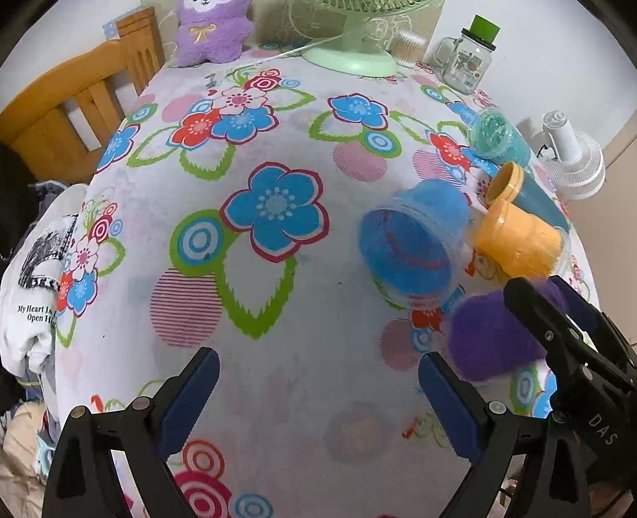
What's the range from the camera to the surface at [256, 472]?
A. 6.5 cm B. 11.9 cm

B.

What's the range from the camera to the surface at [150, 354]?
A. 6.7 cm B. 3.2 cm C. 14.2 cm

C.

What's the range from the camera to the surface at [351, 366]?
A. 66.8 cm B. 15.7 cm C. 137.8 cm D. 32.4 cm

B.

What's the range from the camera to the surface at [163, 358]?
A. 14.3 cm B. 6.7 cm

A.

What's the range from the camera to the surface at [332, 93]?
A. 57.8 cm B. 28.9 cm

B.

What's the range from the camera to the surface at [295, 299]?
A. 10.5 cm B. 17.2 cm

B.

